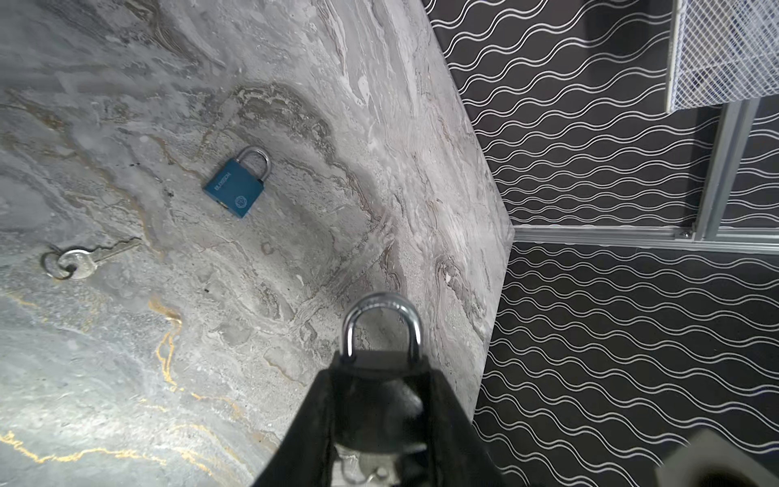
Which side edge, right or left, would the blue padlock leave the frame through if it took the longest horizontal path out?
right

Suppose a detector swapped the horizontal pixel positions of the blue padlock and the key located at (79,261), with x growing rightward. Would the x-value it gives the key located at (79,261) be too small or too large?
too large

